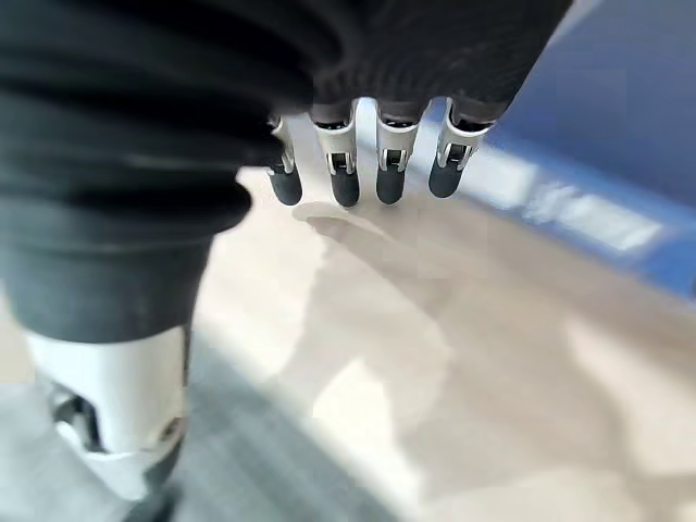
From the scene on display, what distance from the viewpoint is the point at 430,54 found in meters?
0.065

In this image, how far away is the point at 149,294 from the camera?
6.8 centimetres

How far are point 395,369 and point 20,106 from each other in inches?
4.49

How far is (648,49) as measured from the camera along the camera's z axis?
162 millimetres

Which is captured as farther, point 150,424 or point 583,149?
point 583,149

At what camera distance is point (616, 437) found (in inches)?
4.11

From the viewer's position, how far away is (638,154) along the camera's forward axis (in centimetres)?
15.7

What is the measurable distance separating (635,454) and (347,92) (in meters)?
0.133

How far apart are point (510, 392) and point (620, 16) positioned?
19.9 cm

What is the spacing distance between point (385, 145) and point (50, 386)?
12.5 cm

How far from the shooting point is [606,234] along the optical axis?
0.149 metres

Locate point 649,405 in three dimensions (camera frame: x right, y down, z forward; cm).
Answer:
(10.2, 4.1, 10.7)

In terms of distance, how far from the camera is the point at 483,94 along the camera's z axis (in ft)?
0.262

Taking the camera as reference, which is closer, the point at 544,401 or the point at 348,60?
the point at 348,60

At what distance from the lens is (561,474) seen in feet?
0.336

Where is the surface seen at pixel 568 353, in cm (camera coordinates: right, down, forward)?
(8.2, 2.7, 11.8)

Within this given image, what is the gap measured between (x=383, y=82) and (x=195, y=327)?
4.49 inches

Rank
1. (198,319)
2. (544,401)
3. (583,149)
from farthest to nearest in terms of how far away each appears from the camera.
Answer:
(583,149) > (198,319) > (544,401)

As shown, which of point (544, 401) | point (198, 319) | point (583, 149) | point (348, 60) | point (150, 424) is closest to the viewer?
point (348, 60)

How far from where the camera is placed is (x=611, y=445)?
0.340ft

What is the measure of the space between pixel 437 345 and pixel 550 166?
0.111m

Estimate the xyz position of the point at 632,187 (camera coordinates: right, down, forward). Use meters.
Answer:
(0.137, -0.041, 0.154)

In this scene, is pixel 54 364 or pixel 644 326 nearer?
pixel 54 364
